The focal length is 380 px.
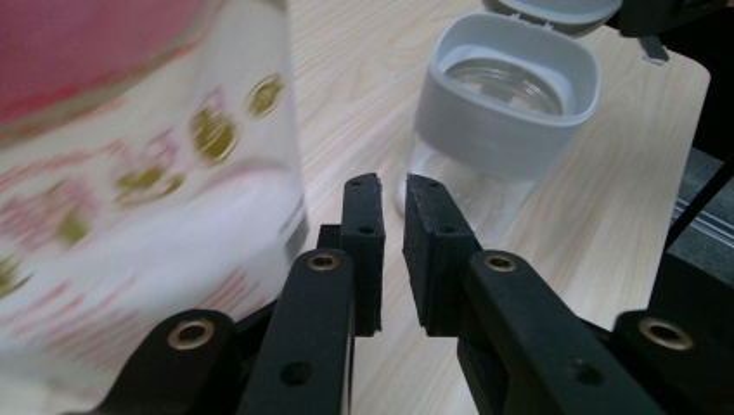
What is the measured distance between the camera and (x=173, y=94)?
87 mm

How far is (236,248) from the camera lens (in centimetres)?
12.7

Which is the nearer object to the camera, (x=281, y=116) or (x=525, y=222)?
(x=281, y=116)

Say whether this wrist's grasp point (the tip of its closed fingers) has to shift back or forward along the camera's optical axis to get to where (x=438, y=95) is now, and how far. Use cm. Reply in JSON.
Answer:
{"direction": "forward", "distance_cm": 5.5}

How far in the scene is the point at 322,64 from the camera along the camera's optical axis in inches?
12.88

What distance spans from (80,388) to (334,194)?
0.160 meters

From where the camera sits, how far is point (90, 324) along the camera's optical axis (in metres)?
0.098

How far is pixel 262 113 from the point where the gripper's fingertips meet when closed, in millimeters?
53

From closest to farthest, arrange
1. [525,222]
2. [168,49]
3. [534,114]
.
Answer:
[168,49] < [534,114] < [525,222]

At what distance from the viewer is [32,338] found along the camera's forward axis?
89 millimetres

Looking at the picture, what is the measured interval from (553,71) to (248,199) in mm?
175

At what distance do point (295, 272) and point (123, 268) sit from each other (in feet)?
0.177

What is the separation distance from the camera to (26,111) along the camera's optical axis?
6.8 centimetres

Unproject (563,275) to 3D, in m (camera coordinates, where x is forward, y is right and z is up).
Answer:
(0.228, 0.120, -0.042)

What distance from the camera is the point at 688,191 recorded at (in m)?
1.145

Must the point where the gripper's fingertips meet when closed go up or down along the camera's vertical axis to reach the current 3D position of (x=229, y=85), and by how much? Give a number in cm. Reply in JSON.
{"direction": "up", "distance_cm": 3.5}

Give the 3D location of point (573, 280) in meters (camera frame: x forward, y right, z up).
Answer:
(0.227, 0.126, -0.045)

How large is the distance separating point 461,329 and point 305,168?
19.3 centimetres

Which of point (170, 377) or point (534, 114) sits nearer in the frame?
point (170, 377)

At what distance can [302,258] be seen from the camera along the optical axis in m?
0.076

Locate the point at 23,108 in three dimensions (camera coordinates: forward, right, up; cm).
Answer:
(6.7, -6.2, 1.8)

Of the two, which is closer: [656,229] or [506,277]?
[506,277]

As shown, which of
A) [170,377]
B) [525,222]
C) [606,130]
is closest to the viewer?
[170,377]

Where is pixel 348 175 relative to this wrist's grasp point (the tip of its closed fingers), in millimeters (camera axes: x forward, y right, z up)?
(146, -22, 24)

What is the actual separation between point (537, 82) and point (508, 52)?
0.023 meters

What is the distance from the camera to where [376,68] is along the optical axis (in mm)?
333
